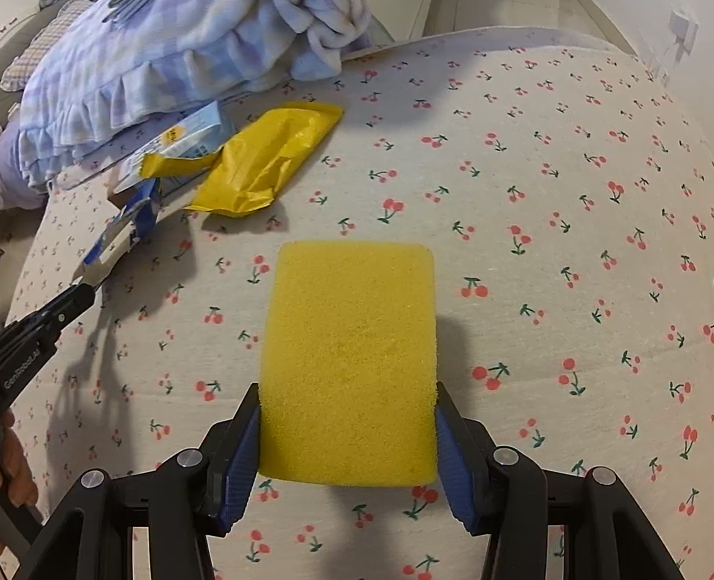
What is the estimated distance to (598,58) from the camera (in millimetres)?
233

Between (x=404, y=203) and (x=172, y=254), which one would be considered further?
(x=172, y=254)

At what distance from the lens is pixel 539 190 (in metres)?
0.19

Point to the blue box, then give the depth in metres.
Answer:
(200,129), 0.237 metres

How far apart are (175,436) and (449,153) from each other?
24.6cm

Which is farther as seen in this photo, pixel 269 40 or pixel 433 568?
pixel 269 40

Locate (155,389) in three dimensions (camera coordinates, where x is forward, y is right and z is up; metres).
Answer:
(0.188, -0.128, -0.063)

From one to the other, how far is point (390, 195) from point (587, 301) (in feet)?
0.42

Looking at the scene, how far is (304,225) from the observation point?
0.21 metres

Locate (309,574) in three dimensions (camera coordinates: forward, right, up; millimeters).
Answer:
(127, -22, -138)

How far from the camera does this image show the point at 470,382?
153mm

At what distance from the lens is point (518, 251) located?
174mm

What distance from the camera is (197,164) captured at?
23.2cm

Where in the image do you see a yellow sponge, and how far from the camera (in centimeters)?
(348, 357), 10.9 centimeters

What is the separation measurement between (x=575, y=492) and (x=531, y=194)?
17.2 cm

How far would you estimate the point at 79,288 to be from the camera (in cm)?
19.2

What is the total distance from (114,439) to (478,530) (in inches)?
9.11

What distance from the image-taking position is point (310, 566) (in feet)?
0.42
